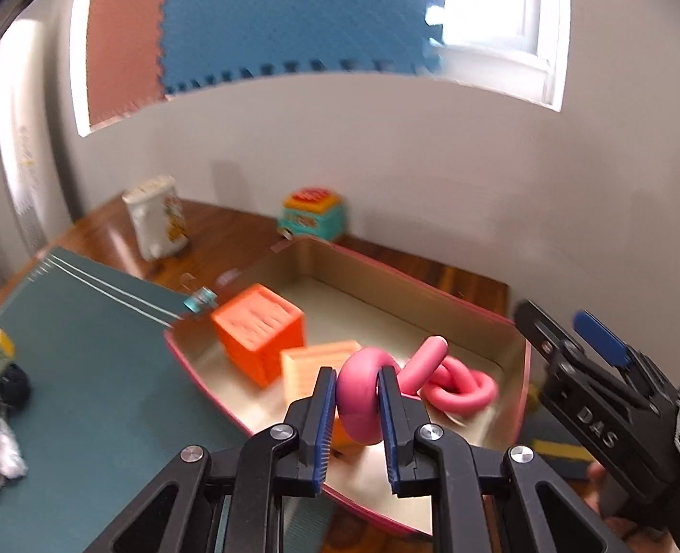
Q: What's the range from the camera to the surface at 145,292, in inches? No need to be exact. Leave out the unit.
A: 13
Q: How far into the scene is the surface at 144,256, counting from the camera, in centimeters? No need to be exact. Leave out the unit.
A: 37
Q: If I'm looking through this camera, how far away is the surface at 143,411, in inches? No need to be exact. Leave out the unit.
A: 8
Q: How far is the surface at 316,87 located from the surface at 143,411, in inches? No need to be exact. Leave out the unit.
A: 16
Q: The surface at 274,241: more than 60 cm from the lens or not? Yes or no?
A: No.
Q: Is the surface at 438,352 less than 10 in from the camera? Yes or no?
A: Yes.
